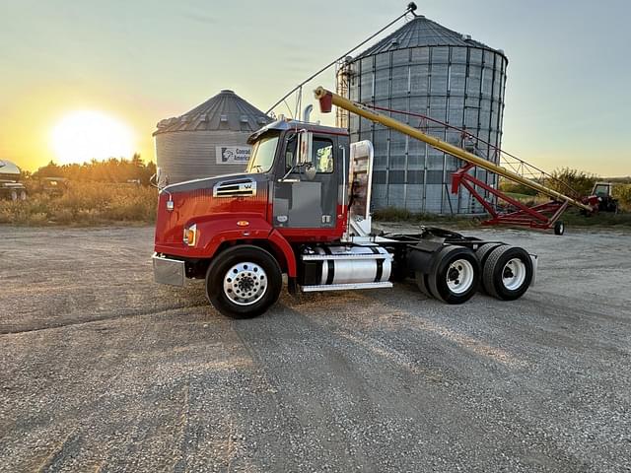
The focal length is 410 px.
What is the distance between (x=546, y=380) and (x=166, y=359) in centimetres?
392

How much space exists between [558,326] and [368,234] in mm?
3280

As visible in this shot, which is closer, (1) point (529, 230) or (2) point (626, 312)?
(2) point (626, 312)

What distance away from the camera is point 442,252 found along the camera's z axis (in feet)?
22.4

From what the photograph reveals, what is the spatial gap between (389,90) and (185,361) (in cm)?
2395

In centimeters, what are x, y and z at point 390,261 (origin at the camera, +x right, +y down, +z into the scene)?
(126, 42, 686)

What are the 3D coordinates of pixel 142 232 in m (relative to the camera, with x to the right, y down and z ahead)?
(-6.94, -0.18, 16.48)

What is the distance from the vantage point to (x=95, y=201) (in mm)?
22266

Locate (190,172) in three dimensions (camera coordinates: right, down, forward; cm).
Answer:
(-694, -354, 2288)

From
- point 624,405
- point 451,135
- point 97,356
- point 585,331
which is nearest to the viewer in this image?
point 624,405

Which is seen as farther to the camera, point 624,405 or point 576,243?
point 576,243

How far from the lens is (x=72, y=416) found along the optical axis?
10.8ft

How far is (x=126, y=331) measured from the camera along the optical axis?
5.20 metres

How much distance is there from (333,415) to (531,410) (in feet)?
5.65

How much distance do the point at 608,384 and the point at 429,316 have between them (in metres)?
2.41

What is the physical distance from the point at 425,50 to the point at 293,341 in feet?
78.3

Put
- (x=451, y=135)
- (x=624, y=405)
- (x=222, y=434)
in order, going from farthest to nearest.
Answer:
(x=451, y=135), (x=624, y=405), (x=222, y=434)

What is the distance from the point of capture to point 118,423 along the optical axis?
10.6 feet

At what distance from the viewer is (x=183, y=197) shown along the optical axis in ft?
20.1

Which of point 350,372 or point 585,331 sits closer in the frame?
point 350,372

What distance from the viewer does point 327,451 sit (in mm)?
2939

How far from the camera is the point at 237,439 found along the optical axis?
3.05 meters

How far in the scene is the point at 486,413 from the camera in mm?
3486
